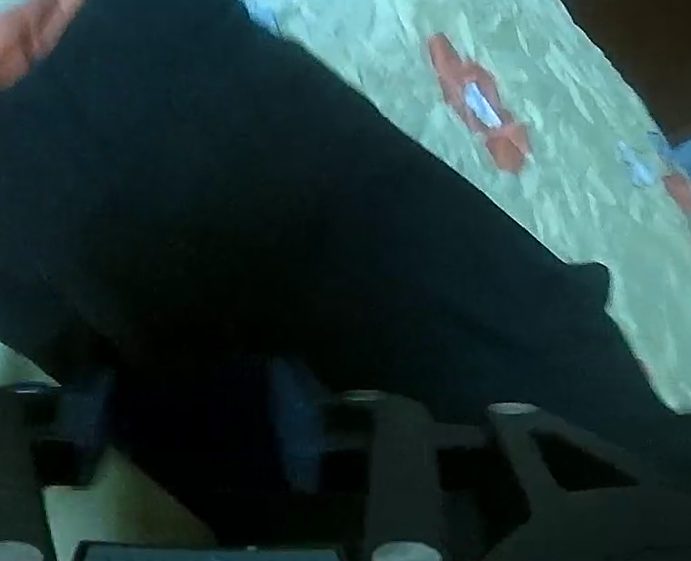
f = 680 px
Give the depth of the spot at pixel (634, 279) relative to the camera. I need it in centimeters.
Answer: around 48.4 cm
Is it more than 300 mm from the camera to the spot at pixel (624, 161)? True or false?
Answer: true
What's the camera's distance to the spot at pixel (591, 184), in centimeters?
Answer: around 50.6 cm
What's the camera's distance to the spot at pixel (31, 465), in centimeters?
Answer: around 7.6 cm
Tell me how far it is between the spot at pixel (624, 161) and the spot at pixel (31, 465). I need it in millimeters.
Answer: around 618 mm
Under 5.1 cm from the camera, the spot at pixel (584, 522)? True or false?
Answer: false
